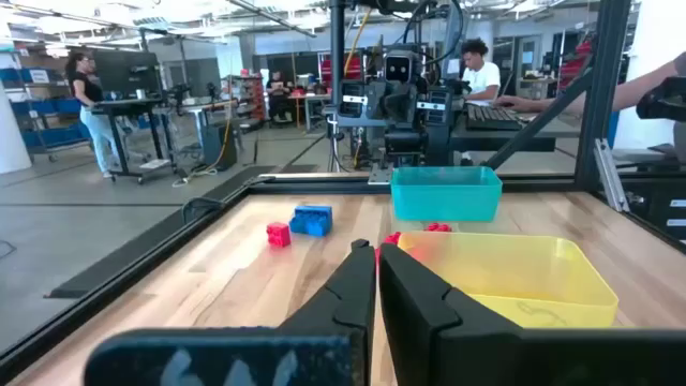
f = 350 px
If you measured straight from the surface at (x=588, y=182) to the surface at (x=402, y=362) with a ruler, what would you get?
71.8 centimeters
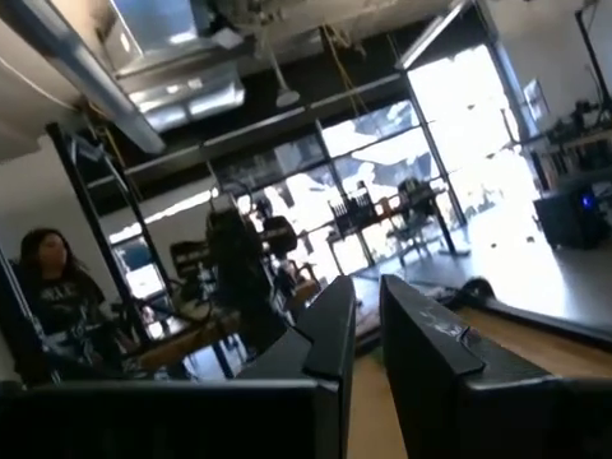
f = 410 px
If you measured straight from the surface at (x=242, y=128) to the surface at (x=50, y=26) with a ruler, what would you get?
231.3 centimeters
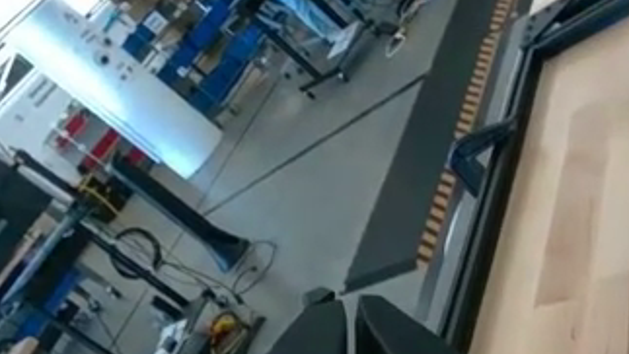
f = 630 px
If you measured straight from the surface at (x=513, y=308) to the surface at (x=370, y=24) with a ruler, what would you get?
407.4 centimeters
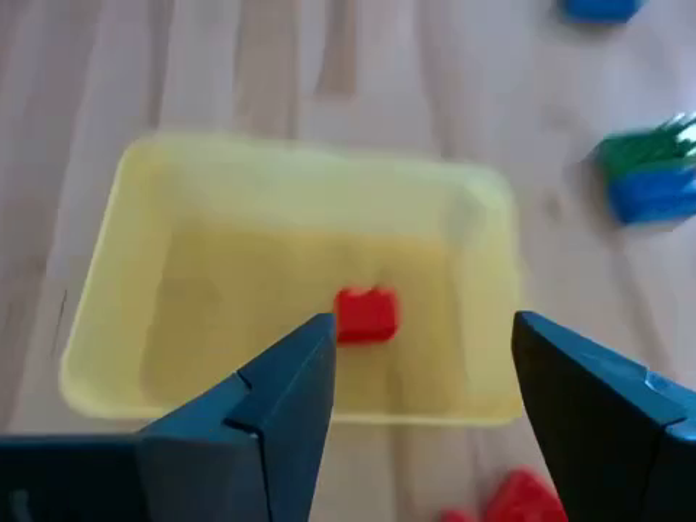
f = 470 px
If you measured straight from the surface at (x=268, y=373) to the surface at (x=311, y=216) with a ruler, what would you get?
20.7 centimeters
